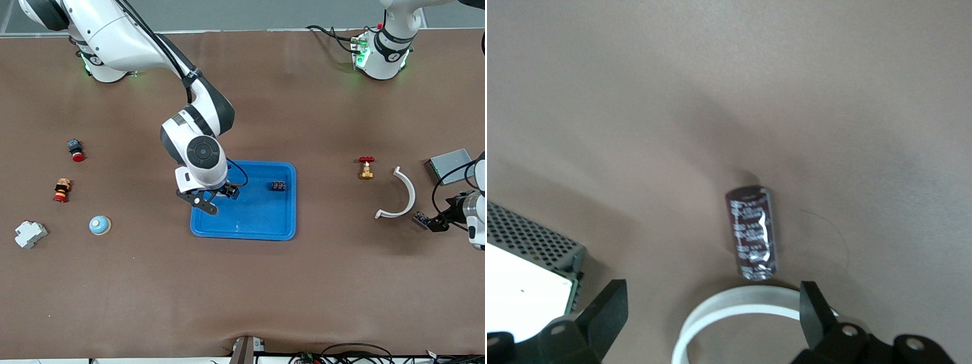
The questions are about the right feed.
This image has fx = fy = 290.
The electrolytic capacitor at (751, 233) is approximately 1 inch in width.
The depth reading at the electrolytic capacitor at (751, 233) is 8 inches.
